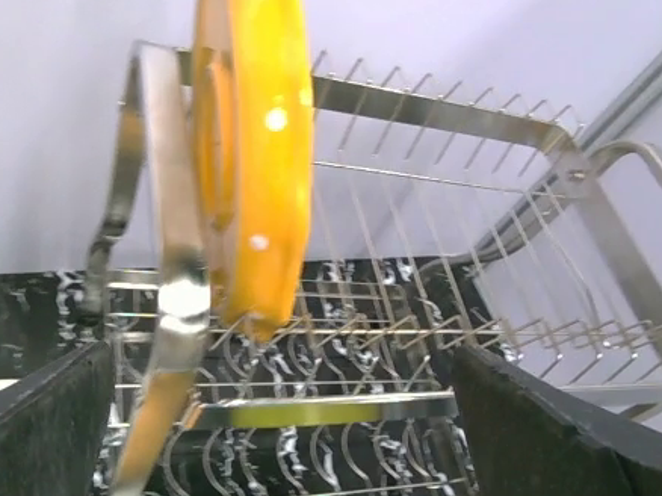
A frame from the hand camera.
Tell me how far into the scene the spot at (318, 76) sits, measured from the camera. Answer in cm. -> 42.4 cm.
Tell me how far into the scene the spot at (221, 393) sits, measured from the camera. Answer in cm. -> 64.7 cm.
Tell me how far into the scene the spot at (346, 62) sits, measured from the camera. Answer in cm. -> 55.4 cm.
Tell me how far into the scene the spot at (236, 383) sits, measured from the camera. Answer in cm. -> 66.5 cm.
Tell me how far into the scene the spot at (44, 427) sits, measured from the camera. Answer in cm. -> 9.7 cm.
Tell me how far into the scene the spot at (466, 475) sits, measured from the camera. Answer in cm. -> 71.6 cm.
